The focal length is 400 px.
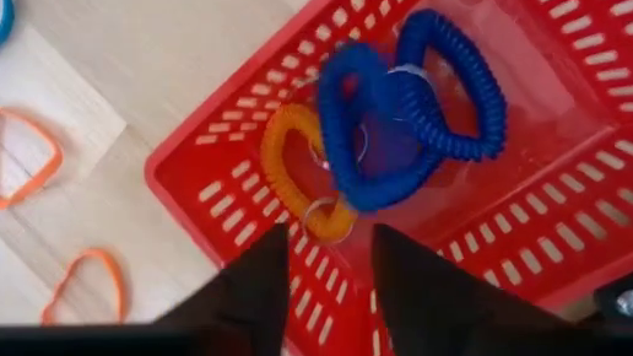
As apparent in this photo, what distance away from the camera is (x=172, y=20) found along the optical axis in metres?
0.176

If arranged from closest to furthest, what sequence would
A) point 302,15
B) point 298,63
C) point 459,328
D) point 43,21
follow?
point 459,328 → point 302,15 → point 298,63 → point 43,21

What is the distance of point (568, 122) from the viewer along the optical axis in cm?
15.7

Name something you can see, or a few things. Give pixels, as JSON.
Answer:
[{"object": "red plastic mesh tray", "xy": [594, 200]}]

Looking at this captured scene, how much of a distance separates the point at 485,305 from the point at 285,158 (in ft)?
0.402

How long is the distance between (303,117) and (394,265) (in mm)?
87

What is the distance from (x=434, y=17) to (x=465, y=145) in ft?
0.157

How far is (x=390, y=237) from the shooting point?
96 millimetres

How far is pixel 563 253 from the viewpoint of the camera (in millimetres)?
131

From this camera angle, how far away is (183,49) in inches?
7.03

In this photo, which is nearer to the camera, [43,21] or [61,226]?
[43,21]

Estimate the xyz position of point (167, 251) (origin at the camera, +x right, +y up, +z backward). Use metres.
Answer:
(-0.079, -0.039, -0.208)

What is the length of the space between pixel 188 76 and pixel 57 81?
73 mm

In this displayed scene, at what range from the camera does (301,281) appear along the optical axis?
16.3 cm

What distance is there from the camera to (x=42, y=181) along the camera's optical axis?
21.0cm

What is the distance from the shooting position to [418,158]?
0.161 metres

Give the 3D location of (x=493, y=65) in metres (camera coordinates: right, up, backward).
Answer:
(0.068, 0.044, -0.157)

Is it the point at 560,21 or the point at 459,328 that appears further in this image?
the point at 560,21
